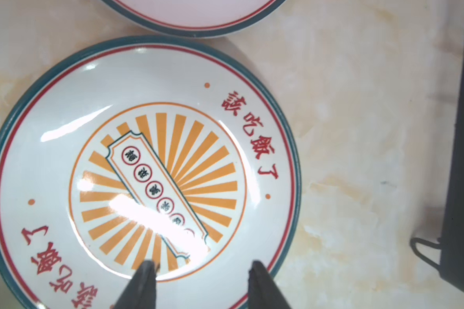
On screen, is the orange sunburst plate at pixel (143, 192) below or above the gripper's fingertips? above
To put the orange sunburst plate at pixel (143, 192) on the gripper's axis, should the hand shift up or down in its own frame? down
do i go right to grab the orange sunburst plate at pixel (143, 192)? no
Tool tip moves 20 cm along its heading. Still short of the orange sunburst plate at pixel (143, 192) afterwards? no
